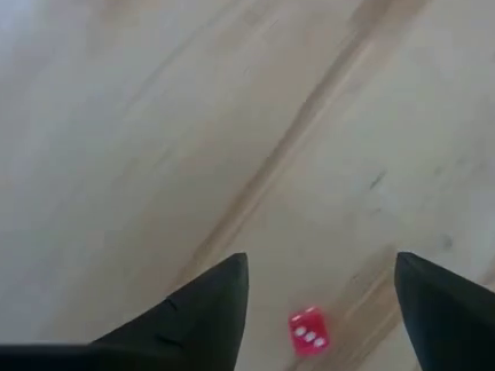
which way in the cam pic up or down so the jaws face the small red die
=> down
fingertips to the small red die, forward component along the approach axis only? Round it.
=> 3 centimeters
